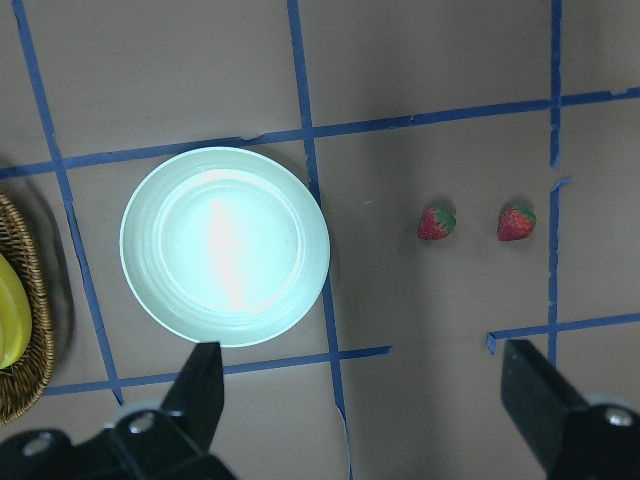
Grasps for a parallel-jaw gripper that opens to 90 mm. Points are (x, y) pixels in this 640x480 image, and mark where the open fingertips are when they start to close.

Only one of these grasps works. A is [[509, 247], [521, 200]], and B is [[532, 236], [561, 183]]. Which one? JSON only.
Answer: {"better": "A", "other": "slips"}

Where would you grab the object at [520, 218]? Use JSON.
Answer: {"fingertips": [[496, 249], [528, 198]]}

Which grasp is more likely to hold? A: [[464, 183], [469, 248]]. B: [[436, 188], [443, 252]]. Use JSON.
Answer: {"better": "B", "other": "misses"}

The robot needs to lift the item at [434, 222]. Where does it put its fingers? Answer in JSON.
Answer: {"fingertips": [[413, 246], [453, 201]]}

